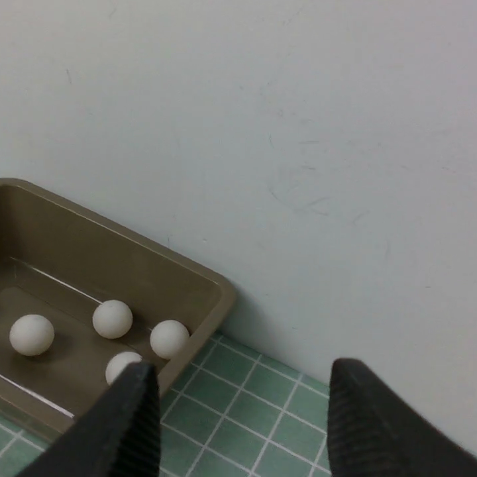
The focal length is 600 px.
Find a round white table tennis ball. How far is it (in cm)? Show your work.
Location: (32, 330)
Endpoints: (9, 335), (53, 335)
Span in pixels = 53 − 9 = 44 px
True span ≈ 4.0 cm
Depth = focal length × true span ÷ span in pixels = 600 × 4.0 ÷ 44 = 54.5 cm
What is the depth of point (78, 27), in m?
0.536
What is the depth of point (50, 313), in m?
0.635
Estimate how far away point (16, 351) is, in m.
0.587
